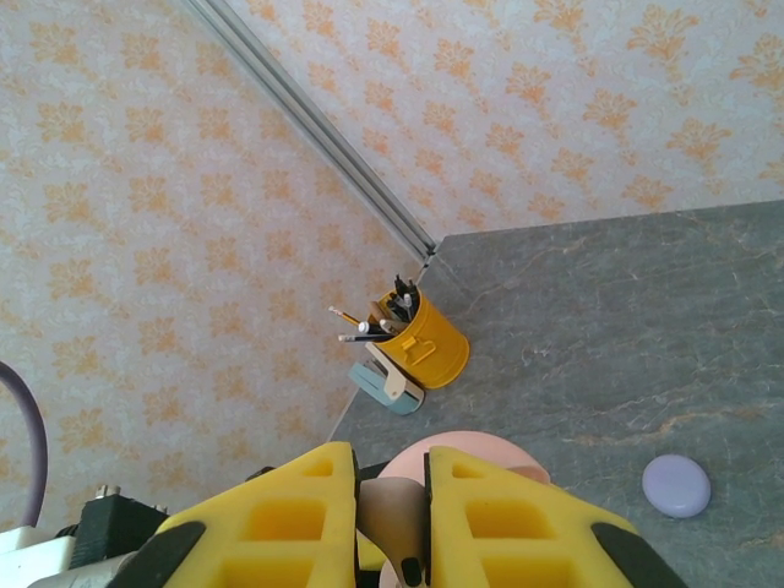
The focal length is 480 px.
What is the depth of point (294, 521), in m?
0.07
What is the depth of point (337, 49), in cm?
64.6
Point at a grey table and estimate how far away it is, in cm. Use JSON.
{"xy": [613, 319], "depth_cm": 54.5}
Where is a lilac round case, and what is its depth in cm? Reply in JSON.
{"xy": [676, 486], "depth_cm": 38.3}
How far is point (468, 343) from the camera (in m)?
0.67
